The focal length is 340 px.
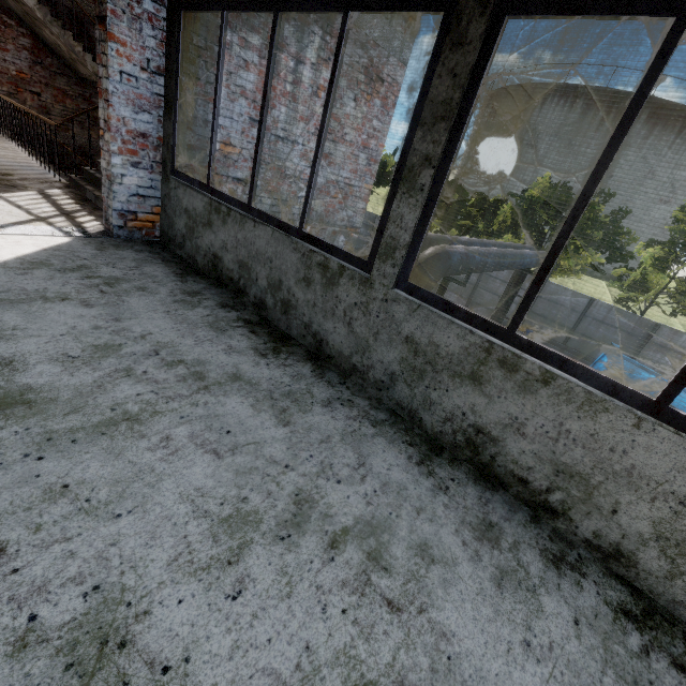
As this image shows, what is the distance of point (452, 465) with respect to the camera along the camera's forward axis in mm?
2162

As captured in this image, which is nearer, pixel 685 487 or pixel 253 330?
pixel 685 487

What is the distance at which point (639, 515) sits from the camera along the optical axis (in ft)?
5.51

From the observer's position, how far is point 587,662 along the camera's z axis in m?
1.36

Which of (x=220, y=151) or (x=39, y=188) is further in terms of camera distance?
(x=39, y=188)

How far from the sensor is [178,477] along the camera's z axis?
1583 mm

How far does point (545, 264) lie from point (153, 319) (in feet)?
8.86

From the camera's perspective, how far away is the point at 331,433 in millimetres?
2117

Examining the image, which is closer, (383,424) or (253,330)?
(383,424)

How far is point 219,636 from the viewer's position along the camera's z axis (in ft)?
3.70

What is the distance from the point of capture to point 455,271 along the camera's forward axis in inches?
254

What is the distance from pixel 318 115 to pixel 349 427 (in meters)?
4.99

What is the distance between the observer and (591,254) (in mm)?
20562

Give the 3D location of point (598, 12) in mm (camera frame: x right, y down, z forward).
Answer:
(1090, -1410, 1463)

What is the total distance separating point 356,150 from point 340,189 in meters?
0.69

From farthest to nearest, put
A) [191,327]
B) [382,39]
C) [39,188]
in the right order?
[382,39]
[39,188]
[191,327]

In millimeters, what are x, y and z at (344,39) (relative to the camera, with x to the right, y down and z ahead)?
(10, -1980, 2234)

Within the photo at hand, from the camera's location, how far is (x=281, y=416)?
2.13 metres

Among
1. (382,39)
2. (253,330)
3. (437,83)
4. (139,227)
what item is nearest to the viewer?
(437,83)

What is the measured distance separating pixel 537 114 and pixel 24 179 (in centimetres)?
8896

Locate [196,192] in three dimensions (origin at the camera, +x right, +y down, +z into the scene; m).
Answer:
(-1.55, -1.59, 3.63)

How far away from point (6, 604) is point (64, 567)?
0.49 ft

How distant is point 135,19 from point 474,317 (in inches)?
164
